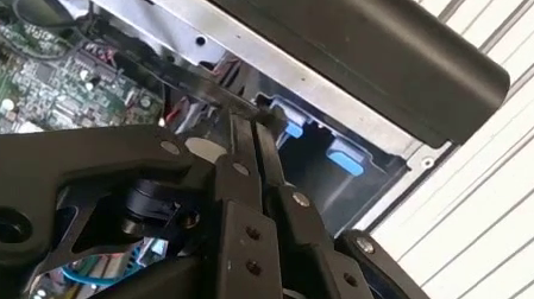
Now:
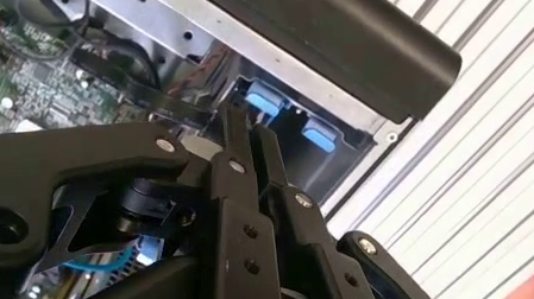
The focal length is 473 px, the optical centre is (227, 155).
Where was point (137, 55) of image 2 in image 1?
[144, 56]
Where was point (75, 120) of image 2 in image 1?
[80, 122]
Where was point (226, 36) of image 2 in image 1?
[246, 52]
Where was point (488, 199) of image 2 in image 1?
[513, 206]
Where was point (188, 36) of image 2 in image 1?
[201, 41]
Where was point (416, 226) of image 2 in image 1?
[436, 232]
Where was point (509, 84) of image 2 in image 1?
out of view
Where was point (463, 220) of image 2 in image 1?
[485, 226]
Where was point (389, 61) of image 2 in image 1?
[429, 81]
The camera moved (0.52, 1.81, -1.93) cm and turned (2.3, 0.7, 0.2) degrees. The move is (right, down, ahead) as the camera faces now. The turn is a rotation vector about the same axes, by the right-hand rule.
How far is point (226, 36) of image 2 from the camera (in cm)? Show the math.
Same point in image 1: (246, 52)
Lens distortion: small
Without the rotation = (246, 52) rotated by (-2.3, -0.7, -0.2) degrees = (240, 72)
Disparity in y = 72 - 36 = 36 px
Pixels from centre = 72 - 155 = -83 px
Depth = (focal length * move down - pixels from centre * move ahead) / disparity = (473 * 1.81 - (-83) * (-1.93)) / 36 = (856.13 - 160.19) / 36 = 695.94 / 36 = 19.3 cm
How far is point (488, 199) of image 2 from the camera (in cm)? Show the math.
Same point in image 1: (513, 206)
Lens distortion: small
Without the rotation = (513, 206) rotated by (-2.3, -0.7, -0.2) degrees = (507, 224)
Disparity in y = 224 - 199 = 25 px
Pixels from centre = 224 - 155 = 69 px
Depth = (focal length * move down - pixels from centre * move ahead) / disparity = (473 * 1.81 - 69 * (-1.93)) / 25 = (856.13 - (-133.17)) / 25 = 989.3 / 25 = 39.6 cm
